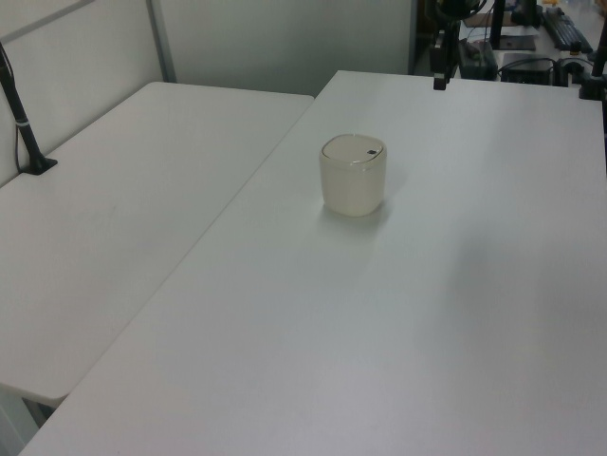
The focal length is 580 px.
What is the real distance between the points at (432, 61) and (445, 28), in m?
0.053
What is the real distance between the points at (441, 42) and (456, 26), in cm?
6.5
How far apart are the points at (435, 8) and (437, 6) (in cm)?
0.4
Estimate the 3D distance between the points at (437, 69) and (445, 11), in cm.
9.4
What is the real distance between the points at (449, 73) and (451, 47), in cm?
7.4
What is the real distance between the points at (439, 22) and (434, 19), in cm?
0.9
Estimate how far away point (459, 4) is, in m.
0.918
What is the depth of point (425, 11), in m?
0.954
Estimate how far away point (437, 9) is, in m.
0.928
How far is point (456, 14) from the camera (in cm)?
92.7
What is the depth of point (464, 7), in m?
0.924
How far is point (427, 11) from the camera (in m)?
0.948
